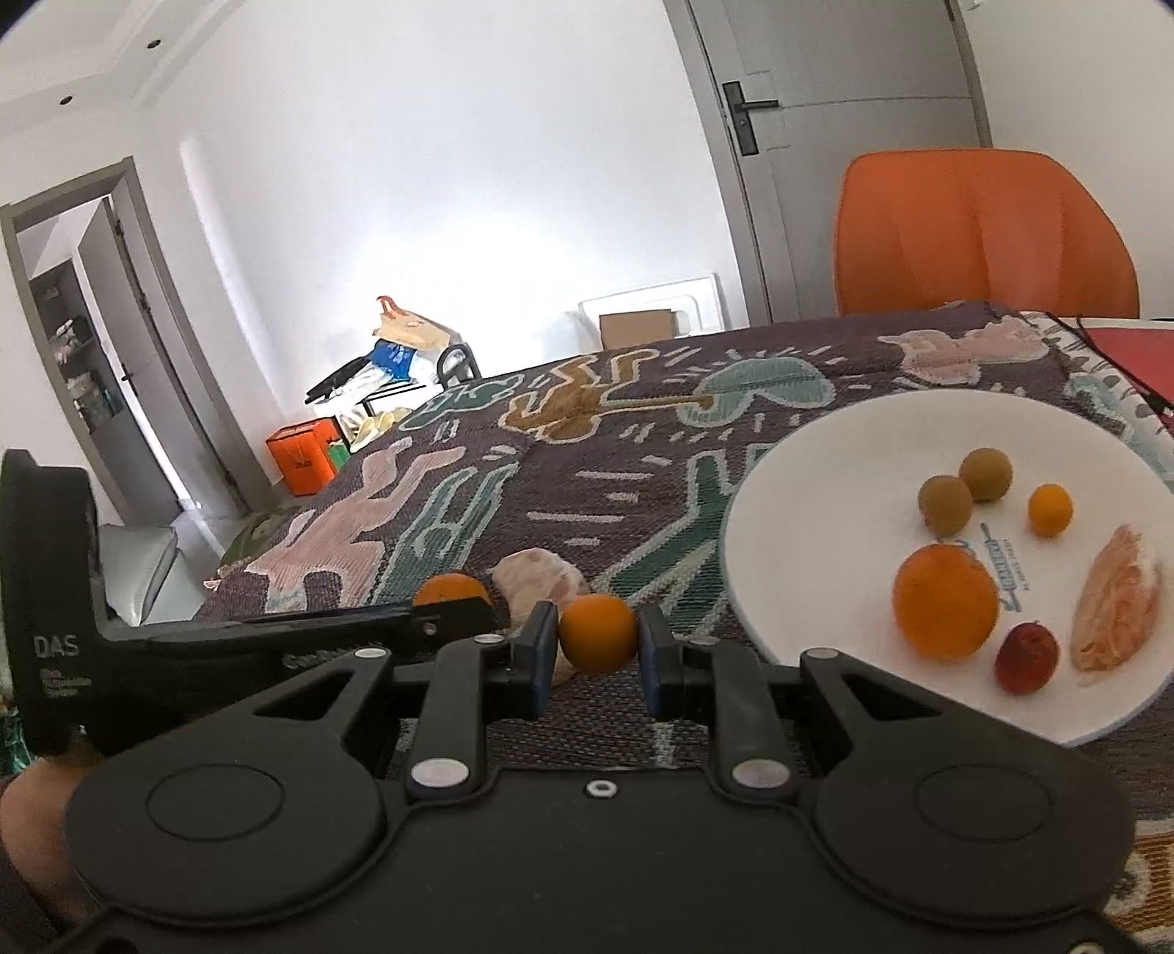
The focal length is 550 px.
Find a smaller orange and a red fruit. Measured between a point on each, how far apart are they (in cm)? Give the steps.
Smaller orange: pixel (599, 632), depth ≈ 12.2 cm
Red fruit: pixel (1028, 657), depth ≈ 13.2 cm
Offset in the image plane ≈ 14.2 cm
Depth offset = 13.2 - 12.2 = 1.0 cm
Straight-line distance = √(offset in the image plane² + depth offset²) = √(14.2² + 1.0²) = 14.2 cm
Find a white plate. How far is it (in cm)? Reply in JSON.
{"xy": [822, 470], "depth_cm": 24.7}
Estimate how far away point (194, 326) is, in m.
2.016
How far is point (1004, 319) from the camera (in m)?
0.366
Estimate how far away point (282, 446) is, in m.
2.326
